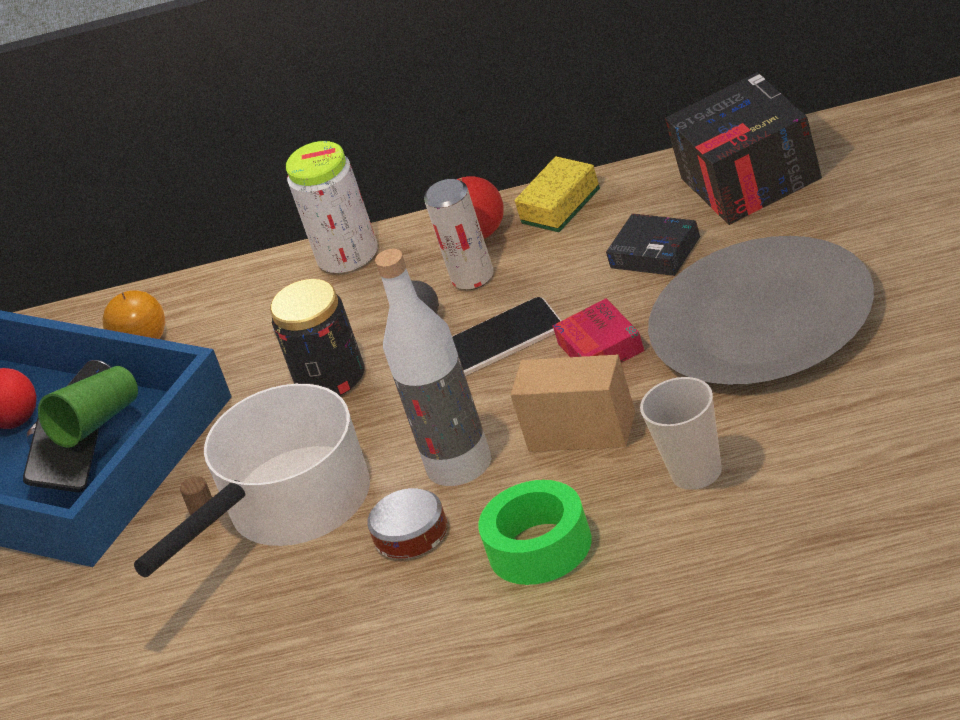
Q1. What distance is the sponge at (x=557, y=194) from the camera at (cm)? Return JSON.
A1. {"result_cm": 439}

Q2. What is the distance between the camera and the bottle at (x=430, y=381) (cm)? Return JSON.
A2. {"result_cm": 398}

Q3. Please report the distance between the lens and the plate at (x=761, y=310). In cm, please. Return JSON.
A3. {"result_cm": 417}

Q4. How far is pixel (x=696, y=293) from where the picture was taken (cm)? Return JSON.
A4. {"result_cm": 421}

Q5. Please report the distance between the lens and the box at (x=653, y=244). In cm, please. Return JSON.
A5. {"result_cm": 428}

